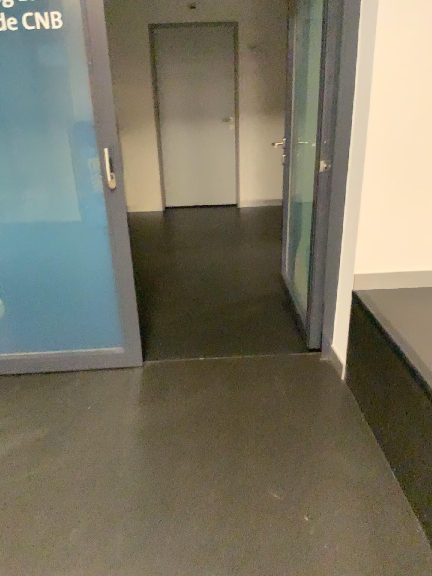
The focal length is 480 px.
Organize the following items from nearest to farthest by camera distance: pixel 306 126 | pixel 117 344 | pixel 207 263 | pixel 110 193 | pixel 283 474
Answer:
pixel 283 474
pixel 110 193
pixel 117 344
pixel 306 126
pixel 207 263

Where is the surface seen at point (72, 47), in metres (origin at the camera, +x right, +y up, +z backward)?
(-0.60, 0.98, -2.01)

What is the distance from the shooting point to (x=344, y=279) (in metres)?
2.19

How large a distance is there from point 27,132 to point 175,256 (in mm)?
2263

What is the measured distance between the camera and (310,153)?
2955 millimetres

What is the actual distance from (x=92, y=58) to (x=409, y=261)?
1.61m

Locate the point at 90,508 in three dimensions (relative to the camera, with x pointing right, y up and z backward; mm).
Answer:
(-443, -804, -1707)

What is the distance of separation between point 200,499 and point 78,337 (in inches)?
49.3

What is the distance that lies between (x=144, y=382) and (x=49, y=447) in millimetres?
559

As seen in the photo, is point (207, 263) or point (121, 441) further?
point (207, 263)

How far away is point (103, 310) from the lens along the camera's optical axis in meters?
2.46

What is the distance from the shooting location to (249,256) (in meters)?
4.26

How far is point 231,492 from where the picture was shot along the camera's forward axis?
5.75ft

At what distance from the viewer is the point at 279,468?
1.86m

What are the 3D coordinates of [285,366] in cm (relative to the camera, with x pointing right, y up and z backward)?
(37, -44, -252)

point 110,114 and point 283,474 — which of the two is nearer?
point 283,474

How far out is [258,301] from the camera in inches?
131

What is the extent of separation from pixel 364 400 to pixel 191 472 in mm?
813

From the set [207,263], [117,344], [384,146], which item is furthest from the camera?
[207,263]

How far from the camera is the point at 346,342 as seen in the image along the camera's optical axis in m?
2.24

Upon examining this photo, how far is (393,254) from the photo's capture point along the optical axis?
2150mm

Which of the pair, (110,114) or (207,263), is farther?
(207,263)

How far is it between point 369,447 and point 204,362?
97cm
